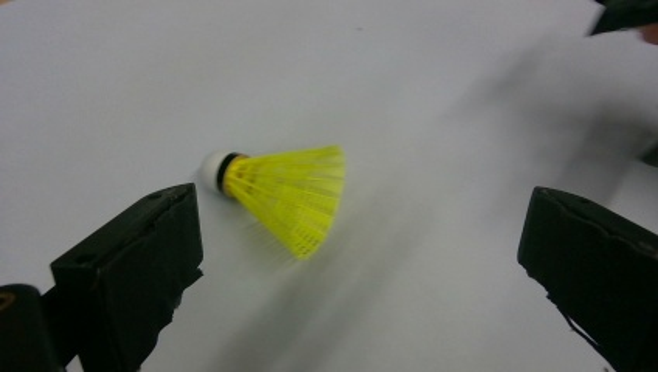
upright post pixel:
No upright post in view.
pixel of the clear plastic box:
No clear plastic box in view.
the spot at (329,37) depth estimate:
280 mm.
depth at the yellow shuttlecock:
178 mm.
